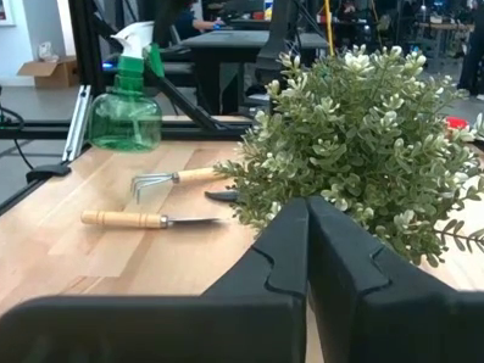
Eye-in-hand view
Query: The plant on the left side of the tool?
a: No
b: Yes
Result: a
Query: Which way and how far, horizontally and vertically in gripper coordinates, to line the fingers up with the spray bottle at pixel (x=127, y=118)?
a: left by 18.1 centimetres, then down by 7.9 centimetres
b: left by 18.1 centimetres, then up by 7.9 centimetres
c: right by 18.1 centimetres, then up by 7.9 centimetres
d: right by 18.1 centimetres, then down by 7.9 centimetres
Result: a
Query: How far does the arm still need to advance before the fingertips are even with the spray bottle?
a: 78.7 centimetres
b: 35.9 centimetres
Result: b
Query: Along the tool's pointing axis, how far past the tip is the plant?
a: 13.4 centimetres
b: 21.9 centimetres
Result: a
